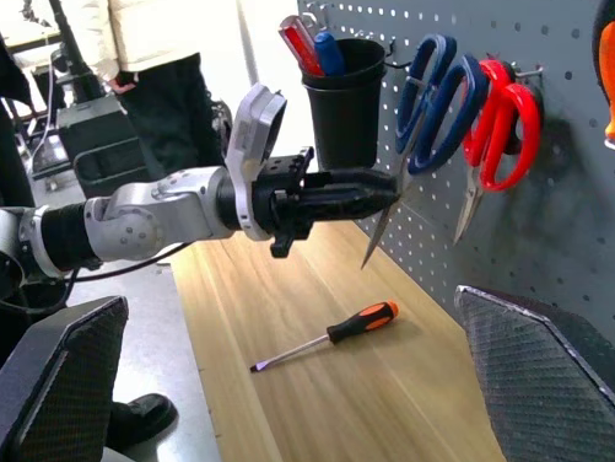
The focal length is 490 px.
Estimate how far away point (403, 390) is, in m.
0.470
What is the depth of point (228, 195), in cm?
40.5
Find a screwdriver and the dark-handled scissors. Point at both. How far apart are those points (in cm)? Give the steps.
Screwdriver: at (379, 313), depth ≈ 54.4 cm
Dark-handled scissors: at (513, 101), depth ≈ 31.1 cm
Gap in the image plane ≈ 15.8 cm
Depth gap = 54.4 − 31.1 = 23.3 cm
Straight-line distance = √(gap in the image plane² + depth gap²) = √(15.8² + 23.3²) = 28.2 cm
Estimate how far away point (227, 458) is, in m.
0.450
